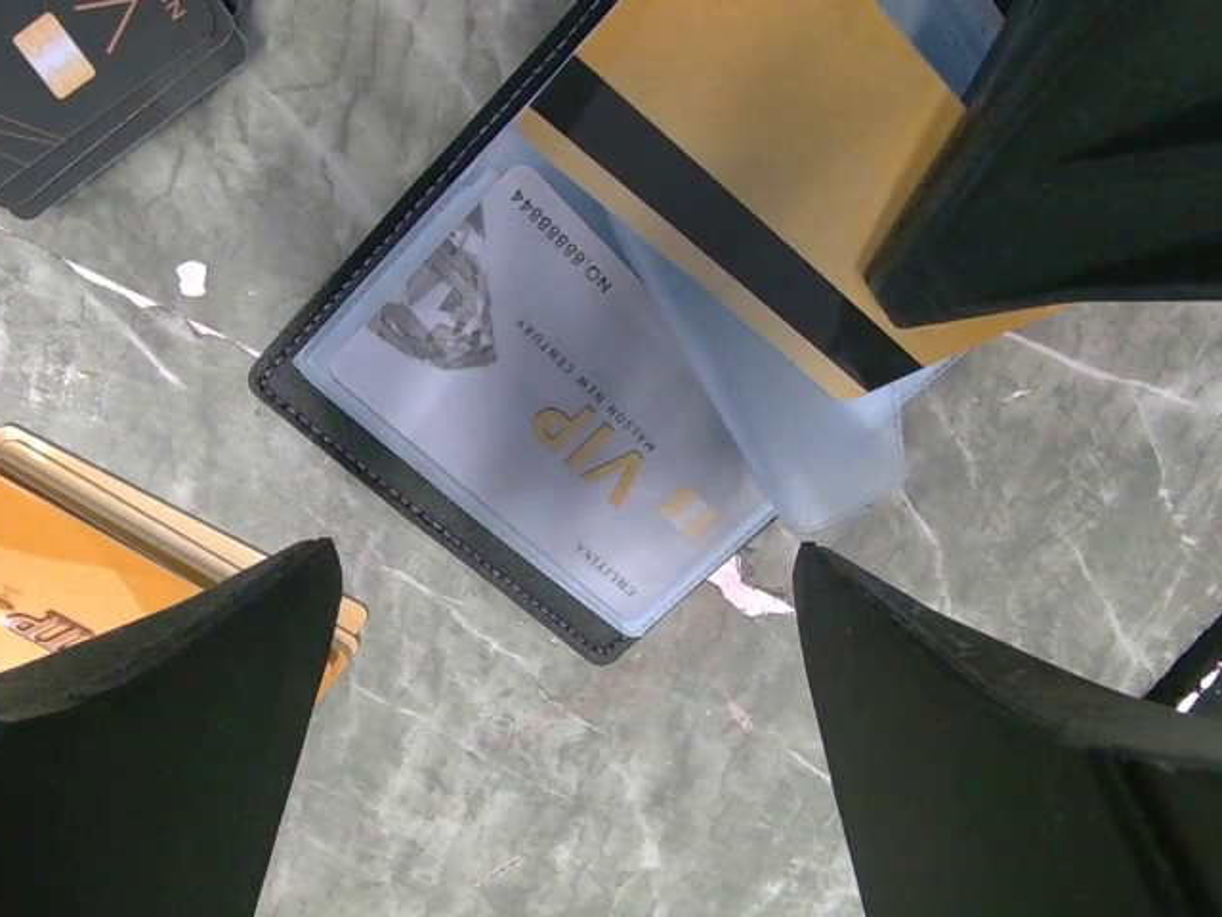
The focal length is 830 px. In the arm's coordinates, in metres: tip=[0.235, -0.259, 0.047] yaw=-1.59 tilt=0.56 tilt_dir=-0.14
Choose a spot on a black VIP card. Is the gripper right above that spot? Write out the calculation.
Black VIP card: at (0, 71)
Going straight down, the gripper lands at: (559, 503)
Offset right in the image: about -0.095 m
Offset up in the image: about 0.081 m
Image right, in the arm's axes = (cos(yaw), sin(yaw)) = (cos(-1.59), sin(-1.59)) = (-0.019, -1.000)
Image up, in the arm's axes = (-sin(yaw), cos(yaw)) = (1.000, -0.019)
Move = offset right * image right + offset up * image up = -0.095 * (-0.019, -1.000) + 0.081 * (1.000, -0.019) = (0.083, 0.093) m
New position = tip + move = (0.235, -0.259) + (0.083, 0.093) = (0.318, -0.166) m
Distance to move = sqrt(0.083^2 + 0.093^2) = 0.125 m
Lined up (within 0.02 m)? 0.125 >= 0.02, so no
